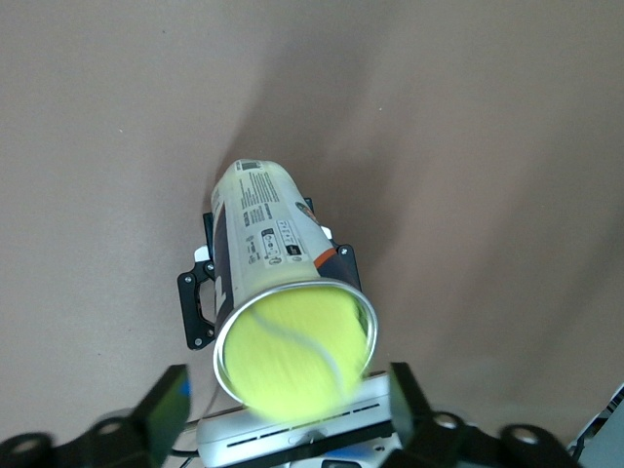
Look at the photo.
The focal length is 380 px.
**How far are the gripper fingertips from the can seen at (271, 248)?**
The can is 5.6 centimeters away.

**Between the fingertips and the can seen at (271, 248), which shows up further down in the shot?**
In the shot, the fingertips appear further down.

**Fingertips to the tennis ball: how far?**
roughly 1.5 centimeters

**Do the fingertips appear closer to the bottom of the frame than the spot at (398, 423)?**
No.

